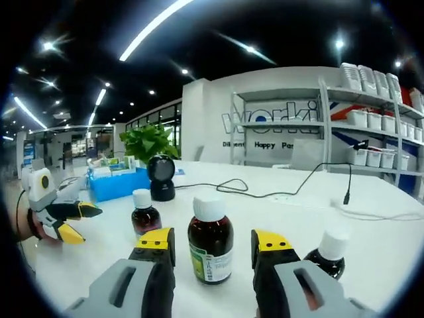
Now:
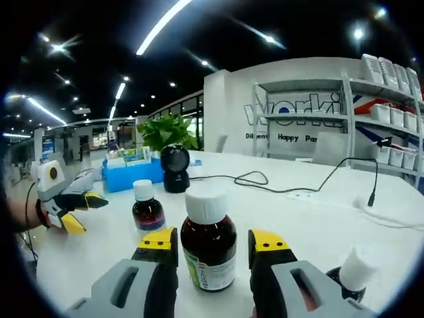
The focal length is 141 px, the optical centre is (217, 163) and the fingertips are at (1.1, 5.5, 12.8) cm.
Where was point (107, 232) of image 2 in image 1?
[102, 241]
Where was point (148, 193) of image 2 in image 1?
[147, 201]
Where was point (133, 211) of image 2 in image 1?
[132, 218]
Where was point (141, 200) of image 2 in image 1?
[141, 208]
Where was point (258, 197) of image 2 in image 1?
[239, 202]
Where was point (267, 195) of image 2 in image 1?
[248, 200]
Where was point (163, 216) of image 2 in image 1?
[161, 222]
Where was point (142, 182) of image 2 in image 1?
[141, 191]
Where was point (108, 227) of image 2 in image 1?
[103, 236]
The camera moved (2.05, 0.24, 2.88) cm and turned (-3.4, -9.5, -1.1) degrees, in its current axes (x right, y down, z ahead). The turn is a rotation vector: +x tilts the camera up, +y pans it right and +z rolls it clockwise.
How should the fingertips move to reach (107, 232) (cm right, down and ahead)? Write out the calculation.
In image 1: (102, 241)
Lens distortion: too large to triangulate
Estimated depth ~ 17.7 cm
Right of the camera ~ -20.6 cm
Down from the camera ~ 13.0 cm
From the fingertips = (right, down, depth) - fingertips = (-20.6, 13.0, 17.7) - (1.1, 5.5, 12.8) = (-21.7, 7.5, 4.9) cm
Is that point where the fingertips would close? no
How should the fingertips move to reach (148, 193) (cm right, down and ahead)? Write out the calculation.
In image 1: (147, 201)
Lens distortion: large, but it mostly cancels out here
Corrected for the turn = (147, 201) rotated by (3.4, 9.5, 1.1) degrees = (174, 189)
Parallax in x = 174 - 148 = 26 px
Pixels from centre = 174 - 217 = -43 px
Depth = (focal length * move right - pixels from centre * move ahead) / parallax = (141 * 2.05 - (-43) * 2.88) / 26 = (289.05 - (-123.84)) / 26 = 412.89 / 26 = 15.9 cm
Right of the camera ~ -8.7 cm
Down from the camera ~ 3.7 cm
From the fingertips = (right, down, depth) - fingertips = (-8.7, 3.7, 15.9) - (1.1, 5.5, 12.8) = (-9.8, -1.8, 3.1) cm
Is that point where the fingertips would close? no
